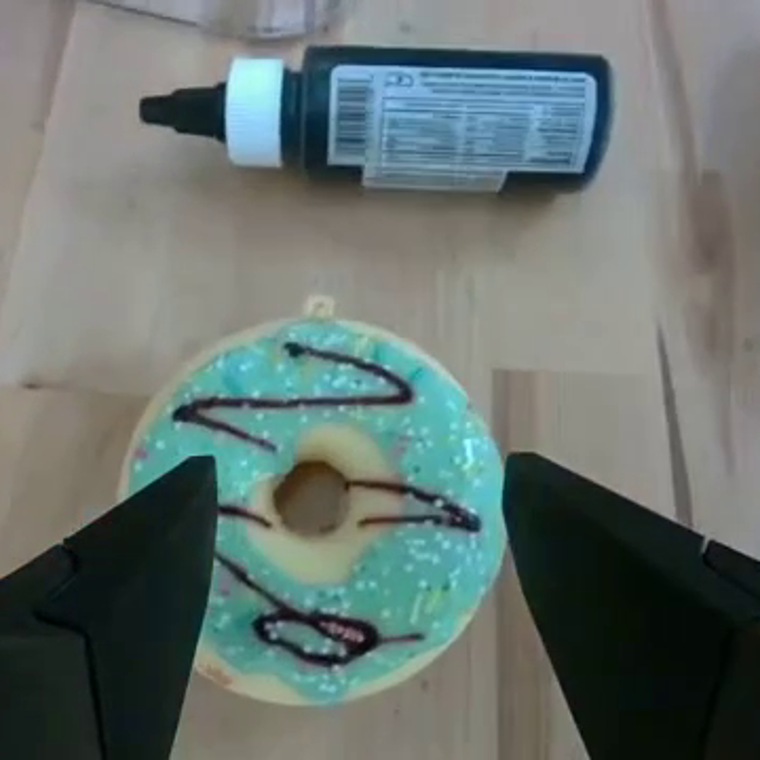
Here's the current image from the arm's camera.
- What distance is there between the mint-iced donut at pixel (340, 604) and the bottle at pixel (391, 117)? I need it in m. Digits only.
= 0.113
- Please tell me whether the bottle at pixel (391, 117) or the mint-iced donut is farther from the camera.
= bottle
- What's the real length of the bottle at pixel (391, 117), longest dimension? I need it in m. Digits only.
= 0.120
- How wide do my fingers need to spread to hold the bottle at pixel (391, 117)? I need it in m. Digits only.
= 0.033
